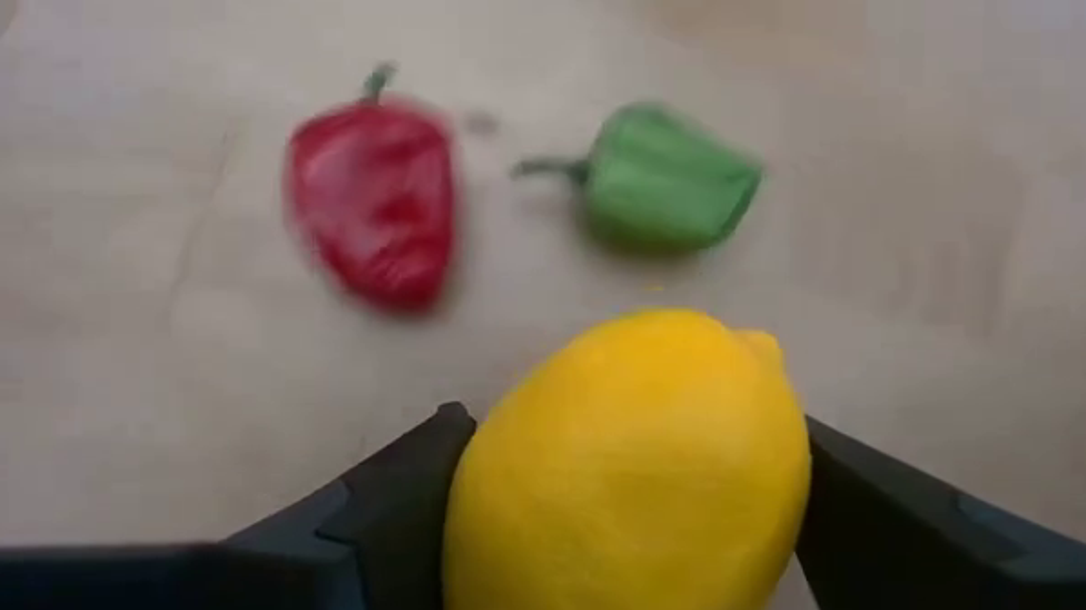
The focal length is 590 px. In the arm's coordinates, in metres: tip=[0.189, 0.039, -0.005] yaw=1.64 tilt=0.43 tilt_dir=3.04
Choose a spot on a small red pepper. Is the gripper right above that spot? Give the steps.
Small red pepper: at (373, 196)
Where the gripper would land: (636, 430)
Offset right in the image ≈ -0.046 m
Offset up in the image ≈ 0.039 m
Image right, in the arm's axes = (cos(yaw), sin(yaw)) = (cos(1.64), sin(1.64)) = (-0.069, 0.998)
Image up, in the arm's axes = (-sin(yaw), cos(yaw)) = (-0.998, -0.069)
Move = offset right × image right + offset up × image up = -0.046 × (-0.069, 0.998) + 0.039 × (-0.998, -0.069) = (-0.036, -0.049) m
Target = tip + move = (0.189, 0.039) + (-0.036, -0.049) = (0.153, -0.010) m
Length of the move = √((-0.036)² + (-0.049)²) = 0.061 m
Lined up (within 0.02 m)? 0.061 ≥ 0.02, so no
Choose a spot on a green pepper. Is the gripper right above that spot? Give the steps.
Green pepper: at (661, 175)
Where the gripper would land: (636, 430)
Offset right in the image ≈ 0.003 m
Offset up in the image ≈ 0.045 m
Image right, in the arm's axes = (cos(yaw), sin(yaw)) = (cos(1.64), sin(1.64)) = (-0.069, 0.998)
Image up, in the arm's axes = (-sin(yaw), cos(yaw)) = (-0.998, -0.069)
Move = offset right × image right + offset up × image up = 0.003 × (-0.069, 0.998) + 0.045 × (-0.998, -0.069) = (-0.045, 0.000) m
Target = tip + move = (0.189, 0.039) + (-0.045, 0.000) = (0.144, 0.039) m
Length of the move = √((-0.045)² + 0.000²) = 0.045 m
Lined up (within 0.02 m)? 0.045 ≥ 0.02, so no
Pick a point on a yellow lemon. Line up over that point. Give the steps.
Yellow lemon: at (629, 489)
Where the gripper would land: (636, 430)
Offset right in the image ≈ -0.006 m
Offset up in the image ≈ -0.005 m
Image right, in the arm's axes = (cos(yaw), sin(yaw)) = (cos(1.64), sin(1.64)) = (-0.069, 0.998)
Image up, in the arm's axes = (-sin(yaw), cos(yaw)) = (-0.998, -0.069)
Move = offset right × image right + offset up × image up = -0.006 × (-0.069, 0.998) + (-0.005) × (-0.998, -0.069) = (0.005, -0.006) m
Target = tip + move = (0.189, 0.039) + (0.005, -0.006) = (0.194, 0.033) m
Length of the move = √(0.005² + (-0.006)²) = 0.008 m
Already lined up (within 0.02 m)? 0.008 < 0.02, so yes
